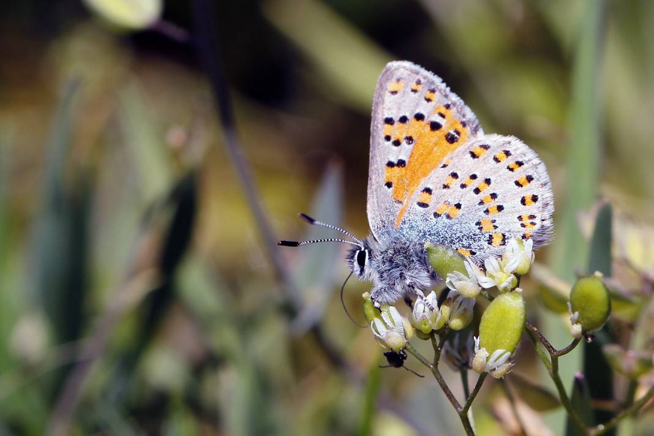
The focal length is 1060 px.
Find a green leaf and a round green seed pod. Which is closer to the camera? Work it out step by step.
Green leaf: pixel (321, 254), depth ≈ 12.4 cm
Round green seed pod: pixel (503, 323), depth ≈ 7.5 cm
Compare the depths: 7.5 < 12.4
Closer: round green seed pod
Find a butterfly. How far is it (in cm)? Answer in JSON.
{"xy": [439, 186], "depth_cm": 9.9}
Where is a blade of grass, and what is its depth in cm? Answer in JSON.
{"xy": [593, 349], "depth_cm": 8.9}
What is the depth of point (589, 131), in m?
0.105
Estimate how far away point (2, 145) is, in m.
0.129
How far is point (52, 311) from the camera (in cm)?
12.7
